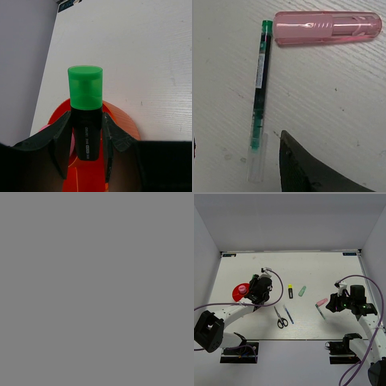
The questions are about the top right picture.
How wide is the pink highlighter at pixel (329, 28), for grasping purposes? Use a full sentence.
The pink highlighter at pixel (329, 28) has a width of 26 mm.
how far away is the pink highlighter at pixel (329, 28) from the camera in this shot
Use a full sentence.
The pink highlighter at pixel (329, 28) has a depth from the camera of 238 mm.
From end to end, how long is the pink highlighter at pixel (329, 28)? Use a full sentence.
Lengthwise, the pink highlighter at pixel (329, 28) comes in at around 85 mm.
